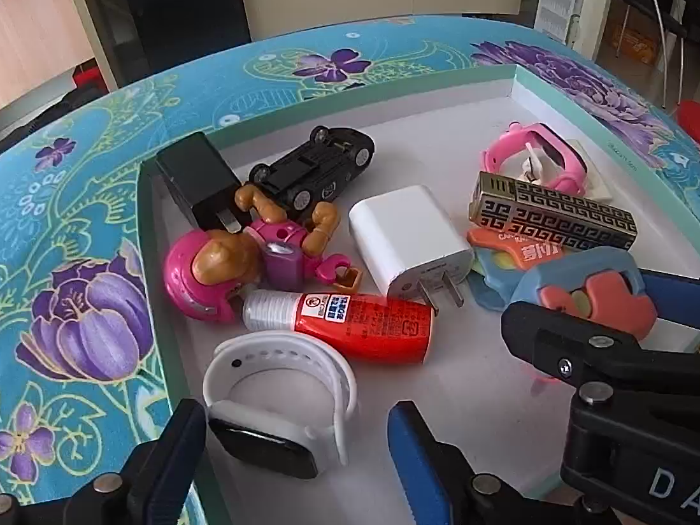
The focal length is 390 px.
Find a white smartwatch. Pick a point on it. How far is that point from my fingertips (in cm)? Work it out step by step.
Where the fingertips would meet: pixel (292, 405), depth ≈ 13.1 cm
White smartwatch: pixel (266, 439), depth ≈ 11.4 cm
Forward = object depth − fingertip depth = 11.4 − 13.1 = -1.7 cm
Right of the fingertips ≈ -0.8 cm
Down from the fingertips ≈ 0.7 cm
Distance = √(forward² + right² + down²) = √((-1.7)² + (-0.8)² + 0.7²) = 2.0 cm
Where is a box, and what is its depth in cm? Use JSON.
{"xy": [503, 204], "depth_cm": 14.0}
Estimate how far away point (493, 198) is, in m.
0.140
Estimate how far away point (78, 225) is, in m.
0.228
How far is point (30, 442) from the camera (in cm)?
15.3
